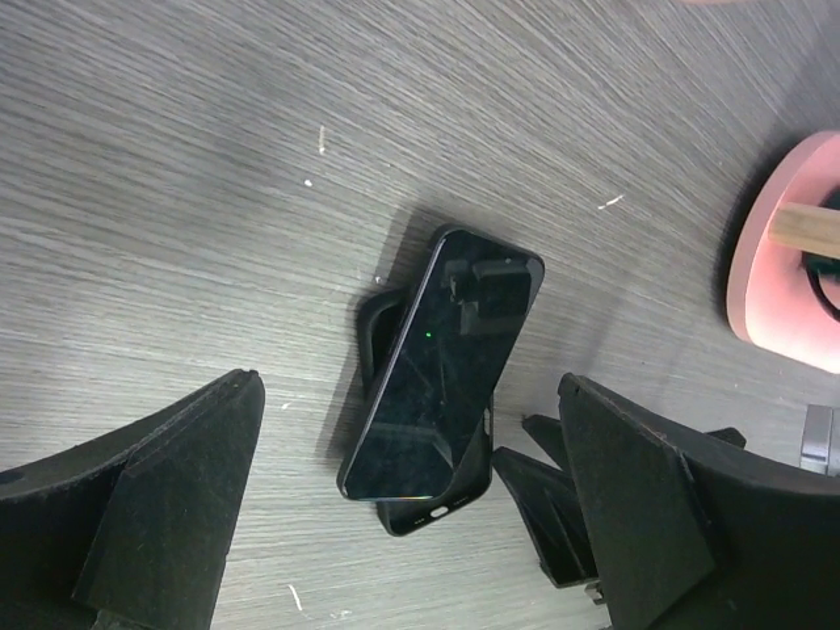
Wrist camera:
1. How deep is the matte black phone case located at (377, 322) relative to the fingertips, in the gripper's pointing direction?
roughly 0.071 m
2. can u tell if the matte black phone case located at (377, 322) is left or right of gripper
left
